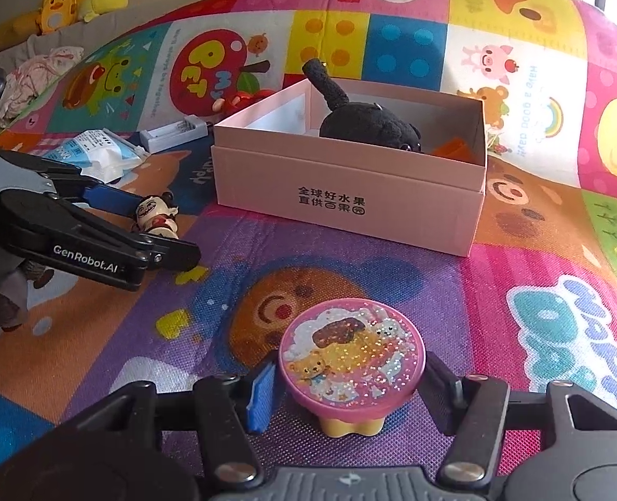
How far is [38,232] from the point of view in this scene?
0.137 metres

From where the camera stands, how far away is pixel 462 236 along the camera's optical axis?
24.7 cm

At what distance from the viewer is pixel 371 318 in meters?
0.138

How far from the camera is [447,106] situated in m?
0.379

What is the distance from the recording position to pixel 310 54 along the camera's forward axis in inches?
18.06

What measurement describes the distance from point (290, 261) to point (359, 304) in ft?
0.385

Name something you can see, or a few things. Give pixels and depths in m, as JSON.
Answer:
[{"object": "pink box", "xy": [350, 191], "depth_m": 0.260}]

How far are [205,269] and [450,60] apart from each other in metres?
0.394

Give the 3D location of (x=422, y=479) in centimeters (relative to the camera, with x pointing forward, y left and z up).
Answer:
(5.2, -1.7, -3.7)

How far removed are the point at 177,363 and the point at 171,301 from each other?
0.158 ft

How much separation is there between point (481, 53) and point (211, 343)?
0.459 meters

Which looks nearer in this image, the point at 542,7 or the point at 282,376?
the point at 282,376

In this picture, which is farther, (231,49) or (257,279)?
(231,49)

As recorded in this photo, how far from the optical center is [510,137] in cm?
43.2

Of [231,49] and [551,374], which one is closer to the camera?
[551,374]

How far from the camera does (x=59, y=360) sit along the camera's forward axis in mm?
186

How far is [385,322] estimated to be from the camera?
0.137m

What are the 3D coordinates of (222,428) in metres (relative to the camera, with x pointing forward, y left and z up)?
(0.070, 0.018, -0.035)
